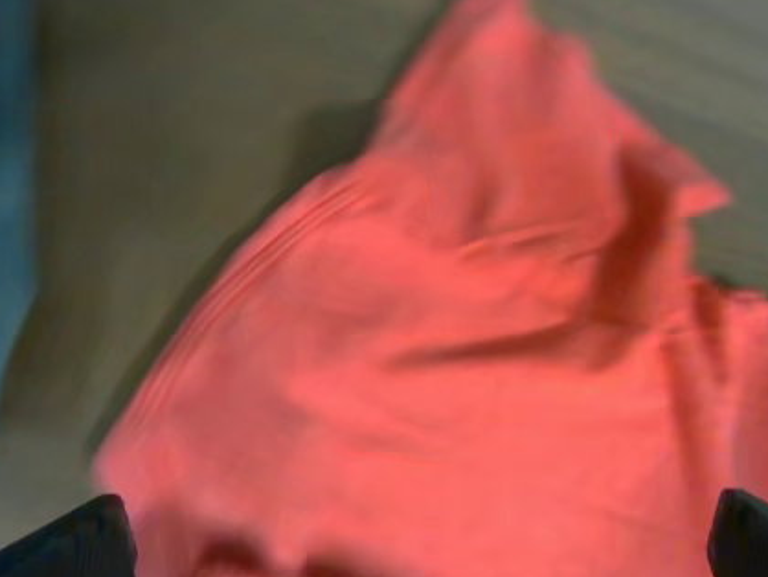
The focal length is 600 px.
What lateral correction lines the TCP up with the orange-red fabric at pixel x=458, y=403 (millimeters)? Looks like 16 mm right.
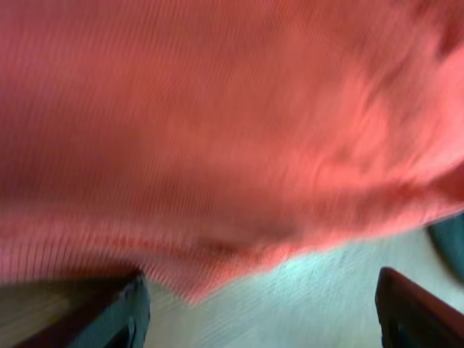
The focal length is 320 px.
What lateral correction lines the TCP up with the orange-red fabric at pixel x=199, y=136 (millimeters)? Looks like 17 mm left.
